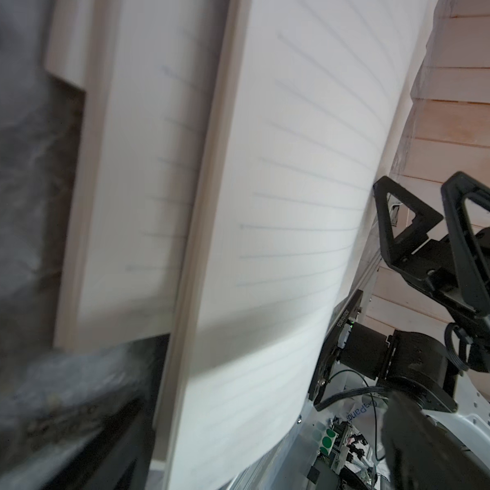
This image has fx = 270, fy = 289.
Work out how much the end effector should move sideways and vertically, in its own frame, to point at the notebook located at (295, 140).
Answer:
8 mm right / 78 mm up
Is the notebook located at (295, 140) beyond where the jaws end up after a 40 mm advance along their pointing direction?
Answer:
no
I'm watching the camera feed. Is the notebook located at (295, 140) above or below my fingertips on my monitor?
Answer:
above
